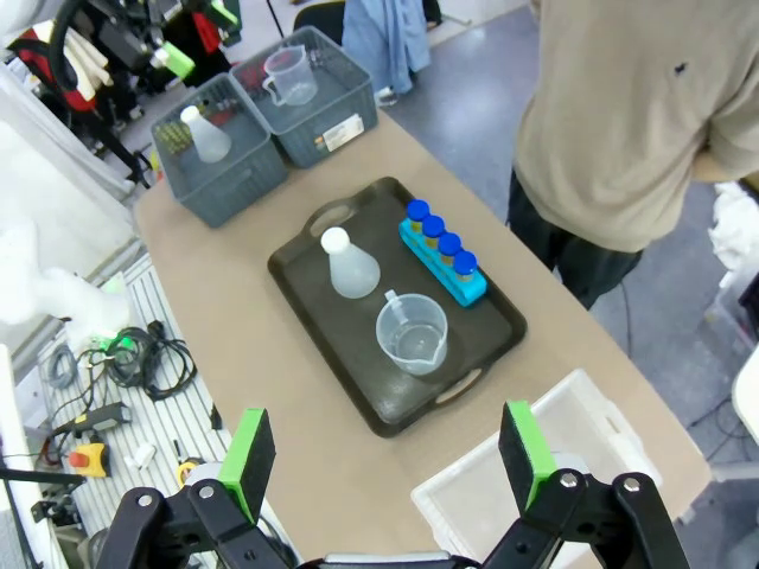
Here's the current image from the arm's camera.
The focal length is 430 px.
[request] To get the white conical flask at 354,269 onto the tray at 391,397, is the required image direction down or up?
[reply] down
[request] From what you can see on screen, is the tray at 391,397 up or down from the turquoise rack at 465,291?
[reply] down
[request] Would you say the white conical flask is wider than 10 cm?
[reply] No.
